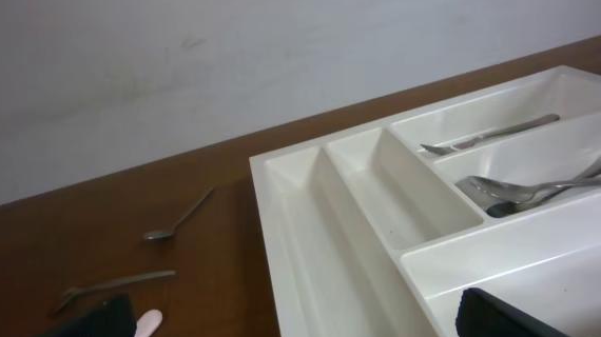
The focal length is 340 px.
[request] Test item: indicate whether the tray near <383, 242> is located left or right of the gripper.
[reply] Right.
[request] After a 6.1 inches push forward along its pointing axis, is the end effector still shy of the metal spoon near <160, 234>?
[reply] Yes.
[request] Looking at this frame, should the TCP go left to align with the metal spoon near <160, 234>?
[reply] Yes.
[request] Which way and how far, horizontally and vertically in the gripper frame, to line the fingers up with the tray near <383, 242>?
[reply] Right by 0.065 meters / down by 0.082 meters.
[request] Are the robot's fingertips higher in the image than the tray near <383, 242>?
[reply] No.
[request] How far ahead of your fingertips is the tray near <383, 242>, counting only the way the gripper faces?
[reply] 0.148 meters.
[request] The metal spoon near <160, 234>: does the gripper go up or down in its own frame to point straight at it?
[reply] Down.
